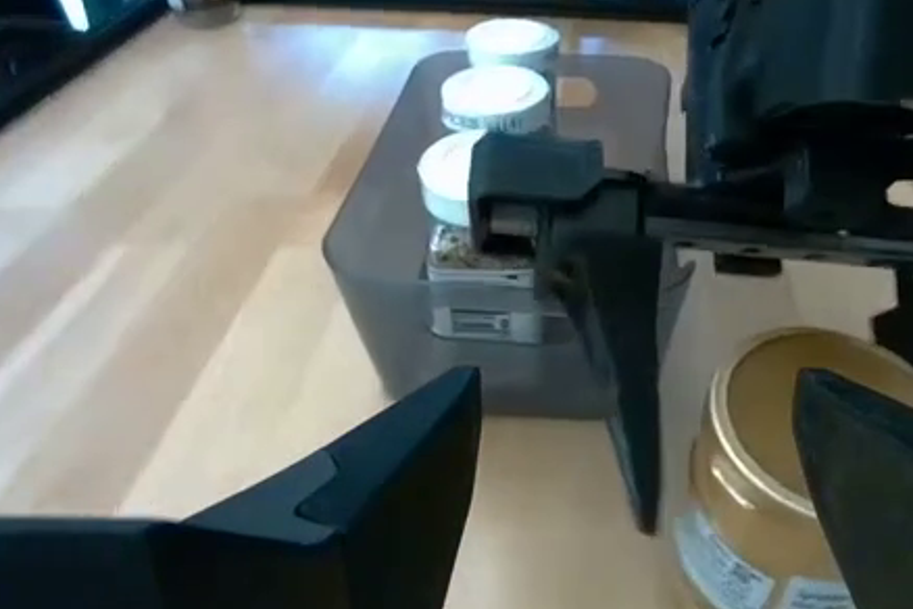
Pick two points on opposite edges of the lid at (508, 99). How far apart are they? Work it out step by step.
True span ~ 4.3 cm
Opposite edges: (442, 99), (549, 99)
Apparent span = 549 - 442 = 107 px
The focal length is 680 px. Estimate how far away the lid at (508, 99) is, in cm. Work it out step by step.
Depth = focal length * true span / apparent span = 680 * 4.3 / 107 = 27.3 cm
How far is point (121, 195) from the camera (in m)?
0.41
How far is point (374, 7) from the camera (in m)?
0.65
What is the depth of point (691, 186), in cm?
17.9
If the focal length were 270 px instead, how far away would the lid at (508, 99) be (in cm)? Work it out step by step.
Depth = focal length * true span / apparent span = 270 * 4.3 / 107 = 10.9 cm
